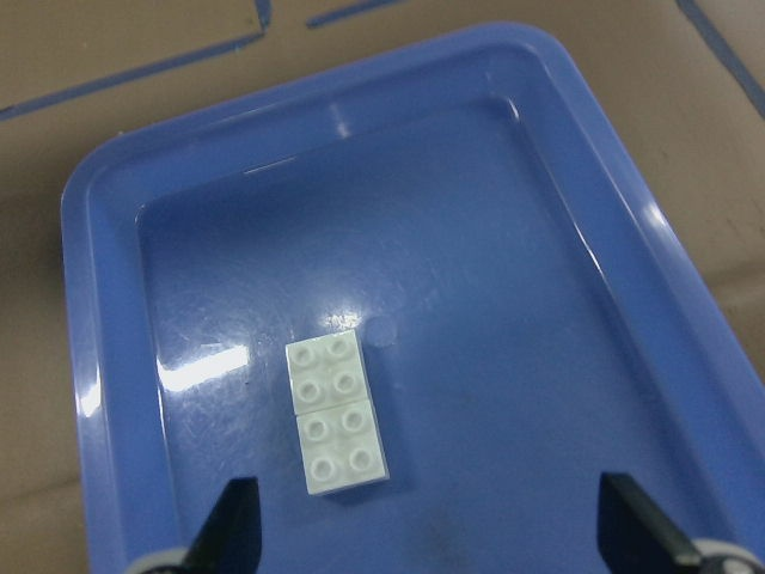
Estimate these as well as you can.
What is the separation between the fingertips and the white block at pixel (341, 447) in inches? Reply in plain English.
roughly 2.9 inches
